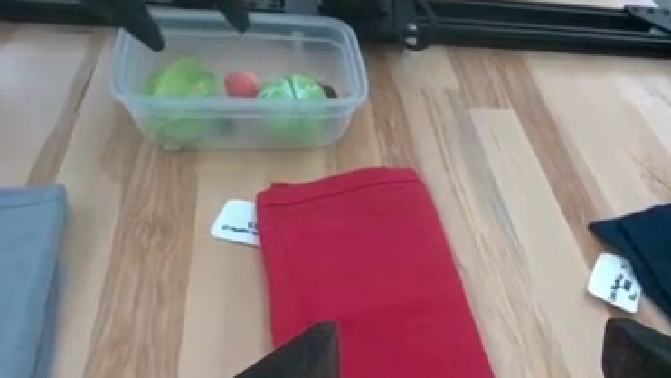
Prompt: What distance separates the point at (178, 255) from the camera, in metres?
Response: 0.374 metres

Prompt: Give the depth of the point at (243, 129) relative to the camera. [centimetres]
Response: 43.5 centimetres

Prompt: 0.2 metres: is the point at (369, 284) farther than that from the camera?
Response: yes

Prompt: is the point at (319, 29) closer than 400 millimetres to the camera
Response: no

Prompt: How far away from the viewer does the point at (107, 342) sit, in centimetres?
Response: 32.6 centimetres

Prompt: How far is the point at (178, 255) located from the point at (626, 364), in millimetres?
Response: 320 millimetres

